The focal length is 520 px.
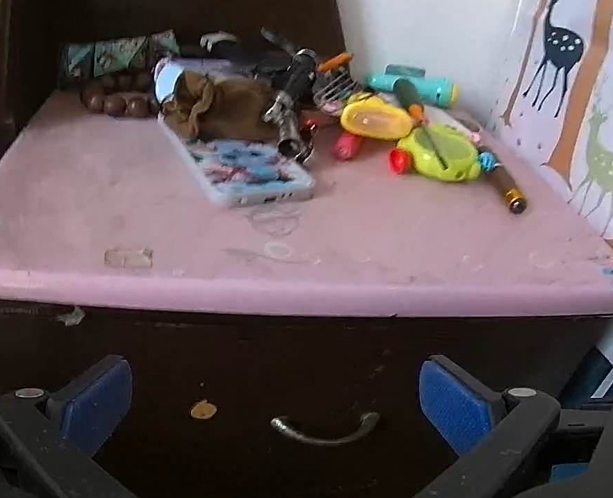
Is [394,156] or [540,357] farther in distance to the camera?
[394,156]

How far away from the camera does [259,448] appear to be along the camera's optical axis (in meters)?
0.357

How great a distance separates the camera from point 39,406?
9.0 cm

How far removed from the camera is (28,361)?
10.95 inches

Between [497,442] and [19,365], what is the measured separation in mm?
292

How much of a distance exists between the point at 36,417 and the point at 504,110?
584 mm

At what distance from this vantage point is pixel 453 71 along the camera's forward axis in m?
0.630

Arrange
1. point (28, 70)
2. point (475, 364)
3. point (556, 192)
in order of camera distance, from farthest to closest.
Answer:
1. point (556, 192)
2. point (28, 70)
3. point (475, 364)

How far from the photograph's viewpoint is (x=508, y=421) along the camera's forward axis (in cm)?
8.7

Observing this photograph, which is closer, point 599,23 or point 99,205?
point 99,205

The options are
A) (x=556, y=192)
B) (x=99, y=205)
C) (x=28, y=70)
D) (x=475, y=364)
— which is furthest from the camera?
(x=556, y=192)

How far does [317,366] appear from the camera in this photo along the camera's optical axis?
31.0 centimetres

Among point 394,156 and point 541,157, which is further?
point 541,157

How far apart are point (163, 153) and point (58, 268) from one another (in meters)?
0.145

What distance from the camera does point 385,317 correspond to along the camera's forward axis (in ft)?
0.969

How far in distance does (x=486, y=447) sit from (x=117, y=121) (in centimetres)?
39.3

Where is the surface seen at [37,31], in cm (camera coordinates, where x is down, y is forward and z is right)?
(-19.1, 38.8, -23.5)

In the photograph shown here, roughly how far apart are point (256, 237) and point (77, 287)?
104 mm

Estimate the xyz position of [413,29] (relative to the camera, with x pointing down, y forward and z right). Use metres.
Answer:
(-0.266, 0.591, 0.133)

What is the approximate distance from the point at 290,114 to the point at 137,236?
0.167 metres

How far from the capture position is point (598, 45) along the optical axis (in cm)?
38.0

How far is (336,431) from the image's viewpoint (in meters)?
0.358

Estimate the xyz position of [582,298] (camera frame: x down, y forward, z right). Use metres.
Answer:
(0.034, 0.317, 0.186)
